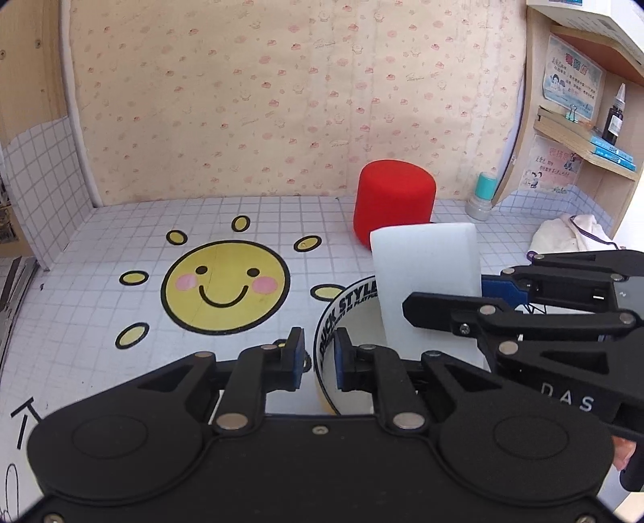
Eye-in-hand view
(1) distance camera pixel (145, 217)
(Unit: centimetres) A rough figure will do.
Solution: Approximately 33 centimetres.
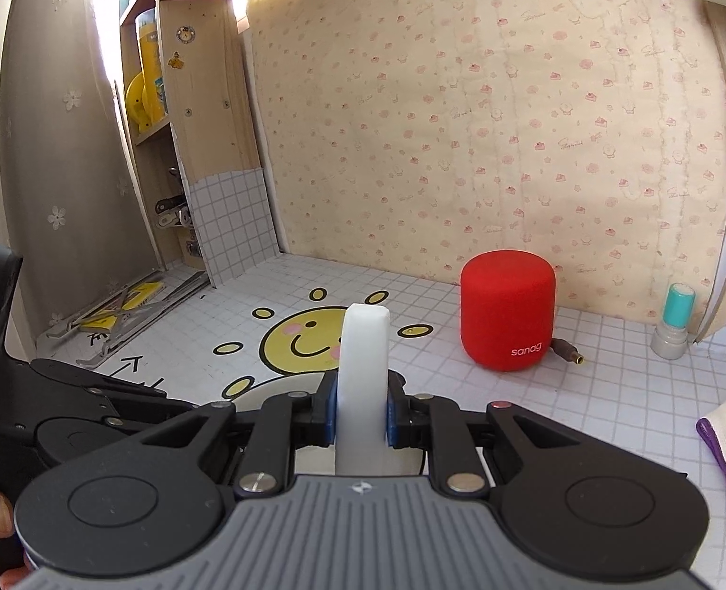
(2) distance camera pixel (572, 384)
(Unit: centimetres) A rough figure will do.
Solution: Approximately 24 centimetres.
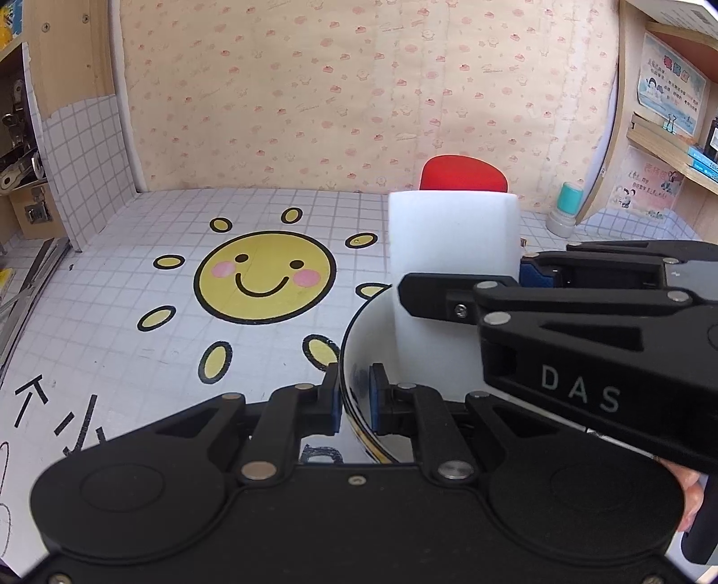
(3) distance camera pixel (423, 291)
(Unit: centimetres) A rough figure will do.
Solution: Approximately 13 centimetres.
